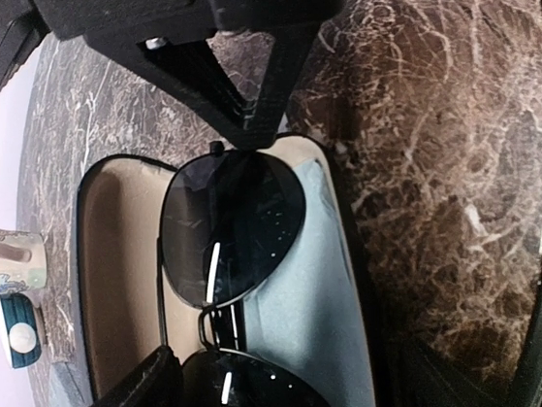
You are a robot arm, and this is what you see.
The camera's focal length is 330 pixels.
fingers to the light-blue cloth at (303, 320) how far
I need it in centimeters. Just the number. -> 2.2
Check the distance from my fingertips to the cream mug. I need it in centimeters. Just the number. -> 38.7
